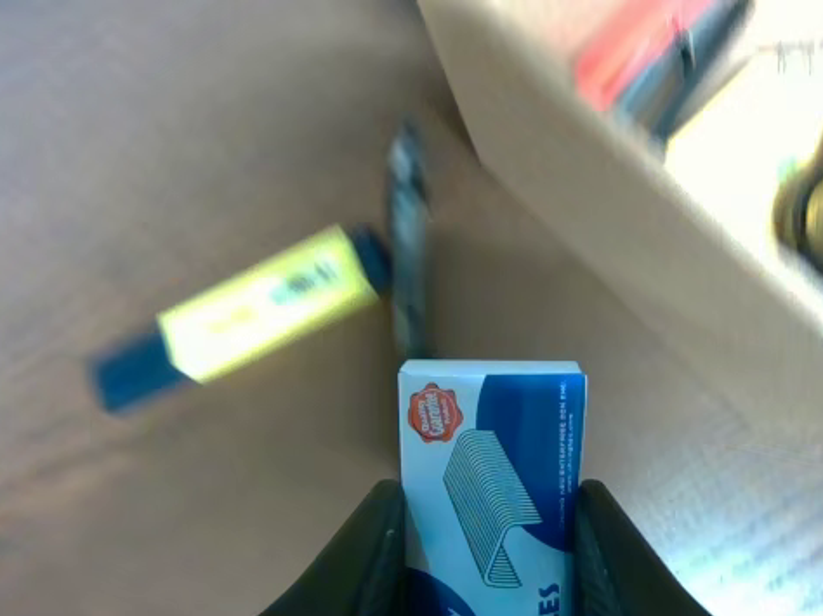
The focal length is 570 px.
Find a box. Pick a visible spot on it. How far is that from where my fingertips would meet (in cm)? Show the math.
Where the fingertips would meet: at (479, 511), depth: about 9.5 cm
Box: at (490, 413), depth: about 8.5 cm
Forward = object depth - fingertip depth = 8.5 - 9.5 = -1.0 cm
Right of the fingertips: about 0.2 cm
Down from the fingertips: about -1.9 cm
Distance = sqrt(forward^2 + right^2 + down^2) = sqrt((-1.0)^2 + 0.2^2 + (-1.9)^2) = 2.2 cm
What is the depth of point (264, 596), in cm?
19.3
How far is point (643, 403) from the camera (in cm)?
18.7
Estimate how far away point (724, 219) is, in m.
0.10
